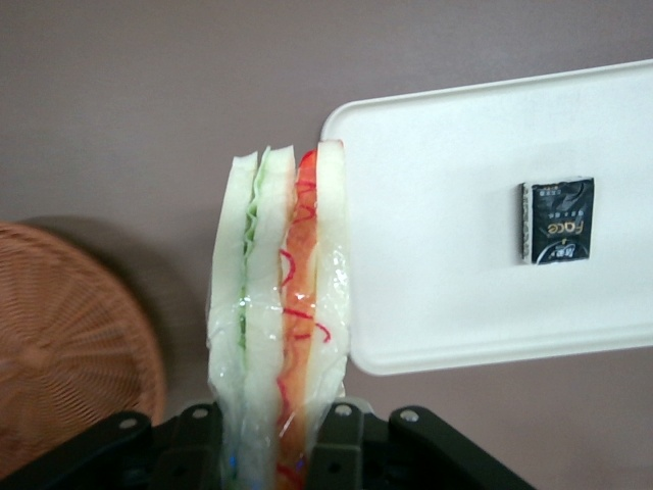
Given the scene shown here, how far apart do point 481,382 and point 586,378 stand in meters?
0.110

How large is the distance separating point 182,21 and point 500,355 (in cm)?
44.1

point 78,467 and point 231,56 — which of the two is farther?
point 231,56

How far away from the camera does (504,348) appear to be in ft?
1.335

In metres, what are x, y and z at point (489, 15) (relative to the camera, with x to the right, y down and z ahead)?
(0.138, -0.202, 0.338)

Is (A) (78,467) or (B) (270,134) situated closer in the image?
(A) (78,467)

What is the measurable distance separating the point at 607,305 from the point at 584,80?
21.8cm

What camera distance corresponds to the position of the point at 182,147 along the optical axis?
37.0 centimetres

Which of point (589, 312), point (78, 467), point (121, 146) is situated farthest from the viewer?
point (589, 312)

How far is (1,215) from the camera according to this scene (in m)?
0.389

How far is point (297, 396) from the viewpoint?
0.122 meters

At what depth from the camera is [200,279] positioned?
39.8cm

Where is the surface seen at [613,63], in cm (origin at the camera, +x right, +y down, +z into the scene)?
(24.8, -16.3, 34.4)

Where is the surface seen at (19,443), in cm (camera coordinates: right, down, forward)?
(-33.6, 21.0, 42.9)

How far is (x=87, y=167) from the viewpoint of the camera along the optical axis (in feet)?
1.234

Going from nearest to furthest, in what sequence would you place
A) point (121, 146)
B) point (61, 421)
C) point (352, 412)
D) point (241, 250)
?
point (352, 412) < point (241, 250) < point (121, 146) < point (61, 421)

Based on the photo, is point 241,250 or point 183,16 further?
point 183,16

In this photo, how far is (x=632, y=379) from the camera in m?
0.412

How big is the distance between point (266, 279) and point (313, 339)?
2.6cm

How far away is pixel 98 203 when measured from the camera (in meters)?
0.384

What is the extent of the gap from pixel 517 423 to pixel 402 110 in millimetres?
351

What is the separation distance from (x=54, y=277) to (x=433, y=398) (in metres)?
0.404

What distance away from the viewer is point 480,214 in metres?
0.377
